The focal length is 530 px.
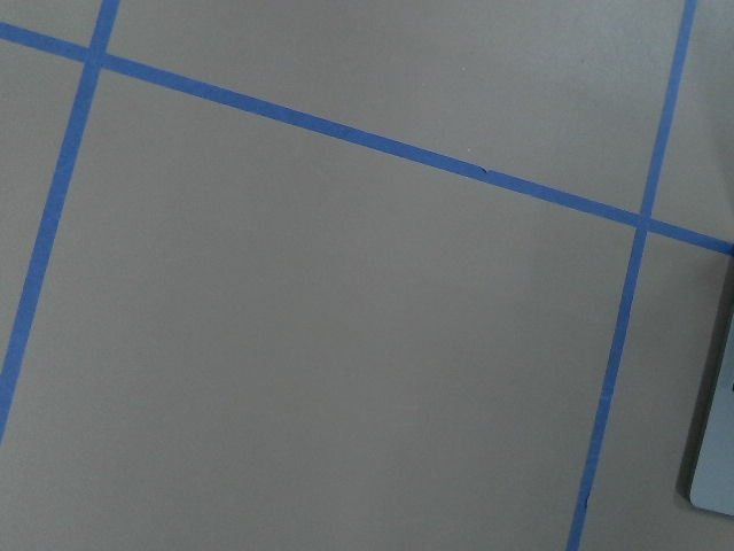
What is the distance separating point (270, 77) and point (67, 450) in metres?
0.269

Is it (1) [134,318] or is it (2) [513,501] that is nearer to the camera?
(1) [134,318]

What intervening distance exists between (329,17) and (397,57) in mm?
52

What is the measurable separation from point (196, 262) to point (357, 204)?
0.366 ft

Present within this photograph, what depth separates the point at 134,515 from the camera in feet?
1.114

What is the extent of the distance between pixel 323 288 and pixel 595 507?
0.263 metres

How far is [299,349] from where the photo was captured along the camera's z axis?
0.356 m

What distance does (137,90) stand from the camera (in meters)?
0.333

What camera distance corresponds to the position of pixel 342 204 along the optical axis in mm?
359

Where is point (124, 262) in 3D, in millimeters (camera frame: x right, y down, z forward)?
(-152, -10, 334)

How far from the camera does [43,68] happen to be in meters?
0.322

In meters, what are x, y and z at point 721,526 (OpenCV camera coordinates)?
(0.282, 0.197, 0.419)

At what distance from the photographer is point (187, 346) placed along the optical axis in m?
0.343

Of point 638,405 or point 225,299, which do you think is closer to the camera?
point 225,299

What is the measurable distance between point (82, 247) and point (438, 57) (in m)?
0.266

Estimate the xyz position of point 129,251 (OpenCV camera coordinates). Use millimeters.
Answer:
(-149, -16, 335)

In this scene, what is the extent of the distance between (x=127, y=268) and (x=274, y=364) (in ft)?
0.364

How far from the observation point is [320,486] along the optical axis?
1.182ft

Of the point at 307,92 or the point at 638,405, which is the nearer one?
the point at 307,92

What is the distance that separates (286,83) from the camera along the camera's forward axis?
34.9cm

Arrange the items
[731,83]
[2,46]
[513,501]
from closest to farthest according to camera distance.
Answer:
[2,46] → [513,501] → [731,83]

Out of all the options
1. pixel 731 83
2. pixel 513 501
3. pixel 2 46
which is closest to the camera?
pixel 2 46

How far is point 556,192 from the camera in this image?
0.388 metres
